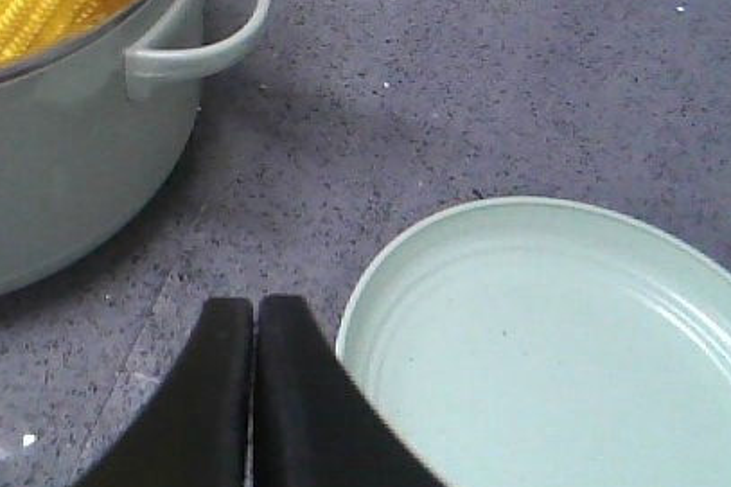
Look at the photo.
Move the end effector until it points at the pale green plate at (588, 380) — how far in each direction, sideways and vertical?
I'd say 14 centimeters to the right and 16 centimeters down.
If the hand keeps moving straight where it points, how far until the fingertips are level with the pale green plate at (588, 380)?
21 centimeters from the fingertips.
